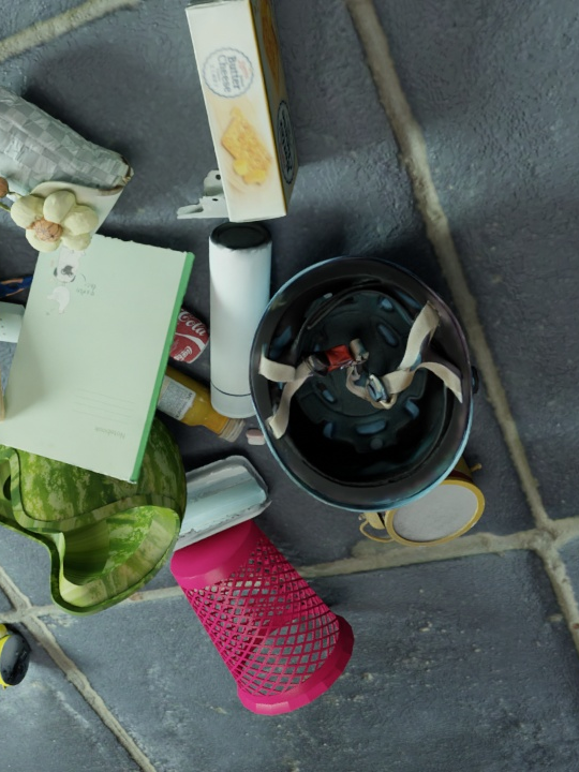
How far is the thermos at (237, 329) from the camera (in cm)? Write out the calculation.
Edges: (240, 223), (240, 419)
Physical size across the view ≈ 21.8 cm
Size in pixels = 419 - 223 = 196 px
Focal length ≈ 980 px
Distance from the camera = focal length * physical size / size in pixels = 980 * 21.8 / 196 = 109.0 cm
